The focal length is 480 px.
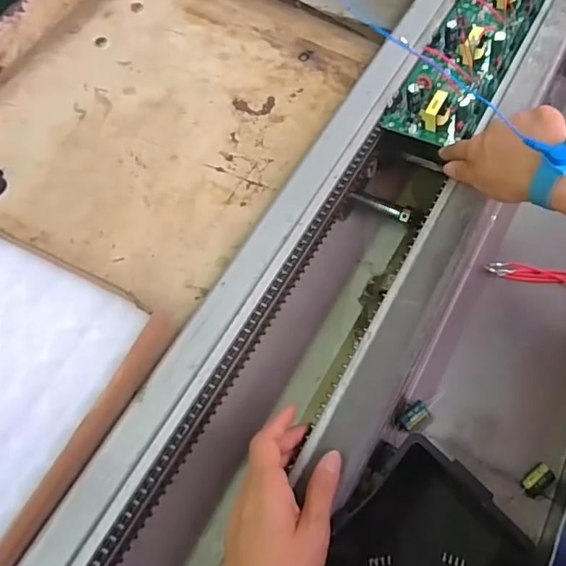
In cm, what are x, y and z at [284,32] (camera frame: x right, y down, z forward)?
(0.7, -33.0, 62.7)

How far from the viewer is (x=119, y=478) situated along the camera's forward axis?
441mm

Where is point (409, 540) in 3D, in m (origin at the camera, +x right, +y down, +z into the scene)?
(0.109, 0.215, 0.403)

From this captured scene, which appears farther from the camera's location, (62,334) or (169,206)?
(169,206)

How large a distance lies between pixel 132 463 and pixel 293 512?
0.526 feet

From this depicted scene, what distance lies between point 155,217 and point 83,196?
8.6 cm

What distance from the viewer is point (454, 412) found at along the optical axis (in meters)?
0.43

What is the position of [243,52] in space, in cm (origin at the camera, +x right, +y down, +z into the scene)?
(-4.4, -29.7, 62.5)

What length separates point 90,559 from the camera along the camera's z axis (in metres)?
0.42

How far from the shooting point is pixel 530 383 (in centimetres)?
43.1

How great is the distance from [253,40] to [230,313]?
1.237ft

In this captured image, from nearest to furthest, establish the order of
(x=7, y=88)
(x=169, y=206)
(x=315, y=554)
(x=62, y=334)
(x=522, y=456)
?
(x=315, y=554)
(x=522, y=456)
(x=62, y=334)
(x=169, y=206)
(x=7, y=88)

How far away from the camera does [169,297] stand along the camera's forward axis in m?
0.52

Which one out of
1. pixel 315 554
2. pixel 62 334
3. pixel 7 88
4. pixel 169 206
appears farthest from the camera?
pixel 7 88

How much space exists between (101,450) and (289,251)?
0.768 feet

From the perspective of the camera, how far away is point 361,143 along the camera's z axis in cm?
52.0

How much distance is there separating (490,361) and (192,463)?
318 mm

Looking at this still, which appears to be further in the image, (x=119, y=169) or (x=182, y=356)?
(x=119, y=169)

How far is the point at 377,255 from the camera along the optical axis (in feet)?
1.86

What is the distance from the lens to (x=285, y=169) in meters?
0.55

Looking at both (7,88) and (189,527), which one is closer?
(189,527)

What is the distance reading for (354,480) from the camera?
1.266 feet

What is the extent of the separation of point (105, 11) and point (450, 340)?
61.5cm
